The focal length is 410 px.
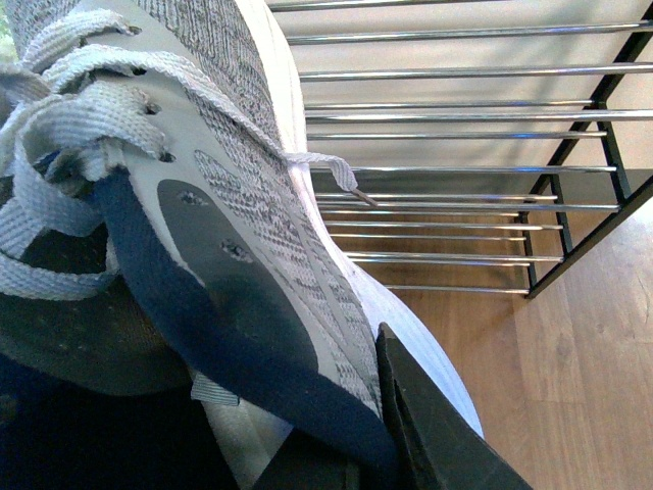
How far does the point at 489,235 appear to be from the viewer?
0.779 m

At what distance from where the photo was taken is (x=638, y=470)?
62.5 cm

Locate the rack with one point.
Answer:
(459, 116)

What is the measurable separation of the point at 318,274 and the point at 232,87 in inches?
2.36

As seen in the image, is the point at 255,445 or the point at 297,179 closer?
the point at 255,445

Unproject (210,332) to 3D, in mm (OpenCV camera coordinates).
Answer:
(-18, 13, 63)

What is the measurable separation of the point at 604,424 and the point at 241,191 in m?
0.797

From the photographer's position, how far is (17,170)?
0.068 meters

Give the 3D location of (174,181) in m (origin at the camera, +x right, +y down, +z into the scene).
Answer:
(-0.026, -0.012, 0.071)

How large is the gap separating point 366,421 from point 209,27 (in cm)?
11.1

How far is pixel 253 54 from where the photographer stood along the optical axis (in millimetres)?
127

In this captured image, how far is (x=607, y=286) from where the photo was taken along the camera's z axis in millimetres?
741

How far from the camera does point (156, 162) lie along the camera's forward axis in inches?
2.77

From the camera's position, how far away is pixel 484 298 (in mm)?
757

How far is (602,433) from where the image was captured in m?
0.650

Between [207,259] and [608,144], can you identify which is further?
[608,144]

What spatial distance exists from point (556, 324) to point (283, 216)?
77.6cm

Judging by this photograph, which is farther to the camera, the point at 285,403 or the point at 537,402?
the point at 537,402
